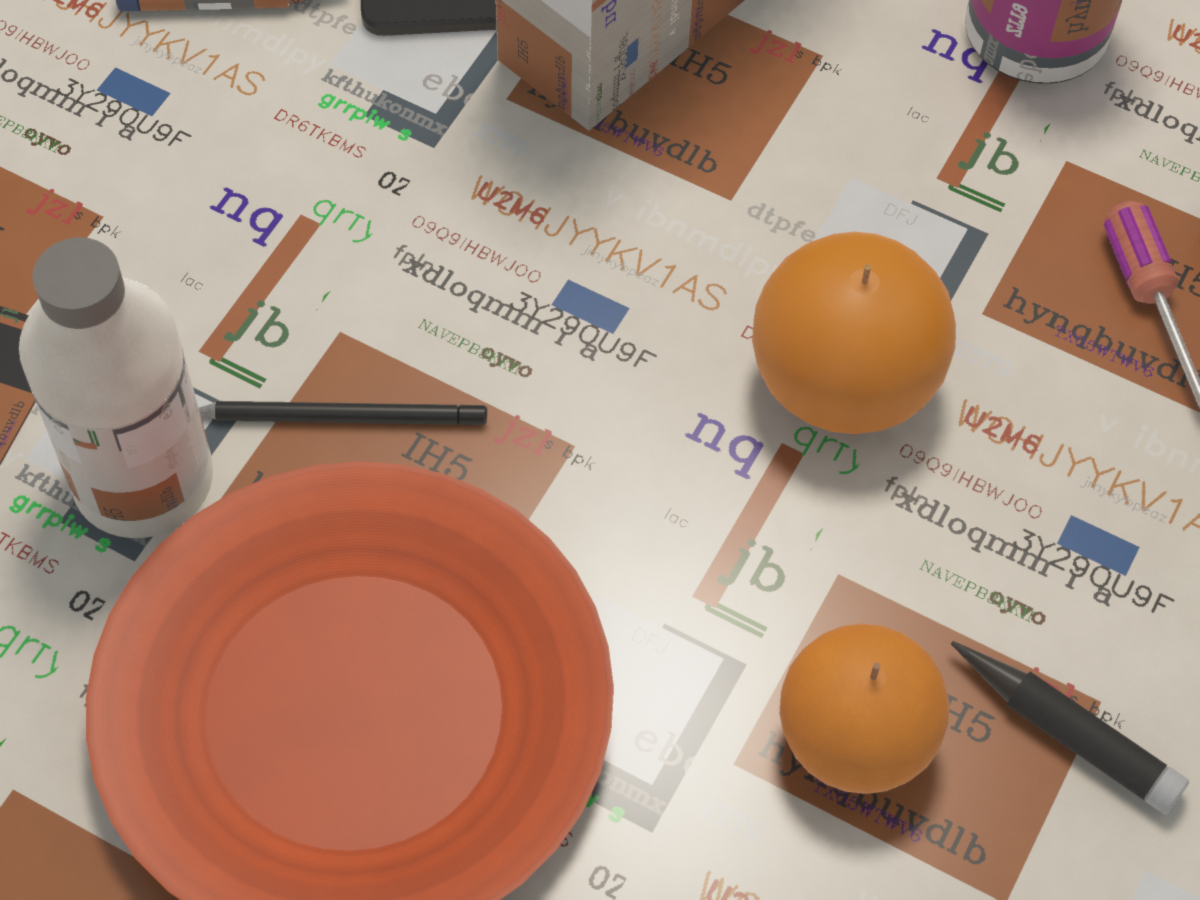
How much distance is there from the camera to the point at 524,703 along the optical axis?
87.4cm

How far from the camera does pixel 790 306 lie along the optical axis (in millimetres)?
895

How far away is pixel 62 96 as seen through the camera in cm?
102.0

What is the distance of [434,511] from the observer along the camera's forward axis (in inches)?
35.62

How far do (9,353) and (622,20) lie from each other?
29.3 cm

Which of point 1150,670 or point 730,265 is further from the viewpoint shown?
point 730,265

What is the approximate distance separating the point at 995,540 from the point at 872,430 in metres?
0.067

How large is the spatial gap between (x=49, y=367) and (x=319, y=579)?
0.473 feet

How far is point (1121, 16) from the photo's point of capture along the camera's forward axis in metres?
1.054

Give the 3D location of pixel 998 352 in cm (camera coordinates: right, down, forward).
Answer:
(16.8, -4.1, 96.4)

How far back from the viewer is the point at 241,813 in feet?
2.800

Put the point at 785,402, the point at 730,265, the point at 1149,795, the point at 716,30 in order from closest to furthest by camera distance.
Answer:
the point at 1149,795, the point at 785,402, the point at 730,265, the point at 716,30

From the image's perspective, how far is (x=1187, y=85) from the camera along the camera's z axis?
103.5 centimetres

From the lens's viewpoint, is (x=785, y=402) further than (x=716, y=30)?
No

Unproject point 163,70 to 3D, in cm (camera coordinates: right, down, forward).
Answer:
(-19.7, -17.1, 102.9)

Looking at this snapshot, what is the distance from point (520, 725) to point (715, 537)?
0.376ft

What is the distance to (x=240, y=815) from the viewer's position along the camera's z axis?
2.797ft
